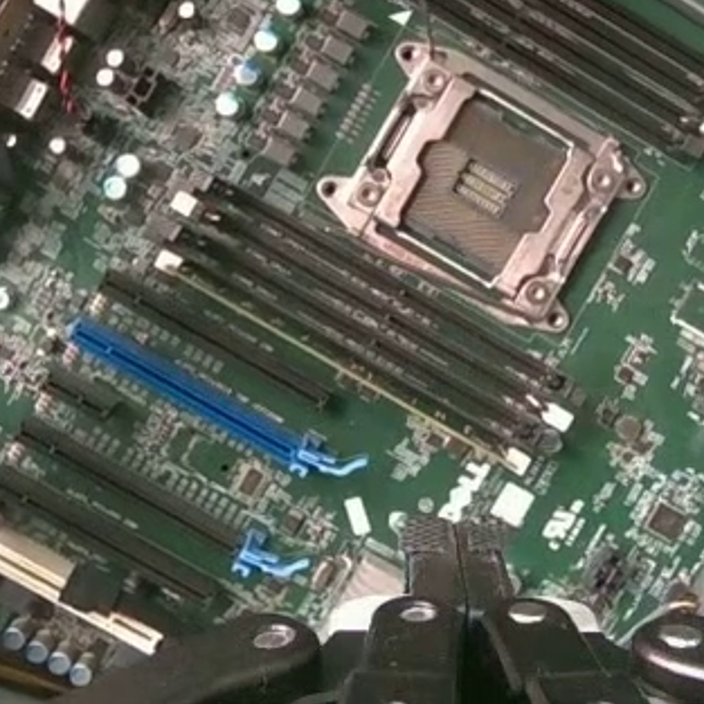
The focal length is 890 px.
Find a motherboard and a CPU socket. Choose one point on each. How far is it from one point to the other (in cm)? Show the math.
Motherboard: at (383, 237), depth ≈ 32.1 cm
CPU socket: at (484, 187), depth ≈ 32.1 cm
Offset across the image ≈ 4.1 cm
Depth offset = 32.1 - 32.1 = 0.0 cm
Straight-line distance = √(offset across the image² + depth offset²) = √(4.1² + 0.0²) = 4.1 cm
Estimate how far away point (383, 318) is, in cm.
32.1
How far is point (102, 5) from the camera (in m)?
0.301
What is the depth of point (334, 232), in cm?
31.5
